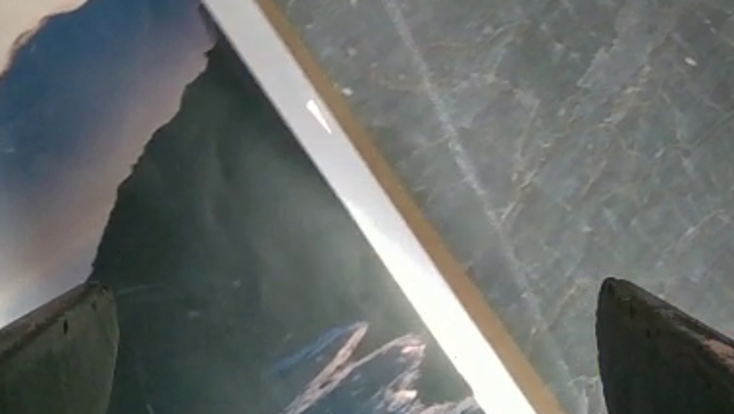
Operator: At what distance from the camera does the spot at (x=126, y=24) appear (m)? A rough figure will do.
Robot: 0.29
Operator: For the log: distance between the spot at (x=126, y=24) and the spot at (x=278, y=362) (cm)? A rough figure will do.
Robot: 14
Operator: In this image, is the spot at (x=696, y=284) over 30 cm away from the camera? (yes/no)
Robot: Yes.
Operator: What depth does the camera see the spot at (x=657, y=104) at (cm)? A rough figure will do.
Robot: 37
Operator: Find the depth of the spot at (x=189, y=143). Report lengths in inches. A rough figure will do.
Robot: 12
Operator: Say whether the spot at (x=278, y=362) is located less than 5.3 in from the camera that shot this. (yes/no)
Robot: No.
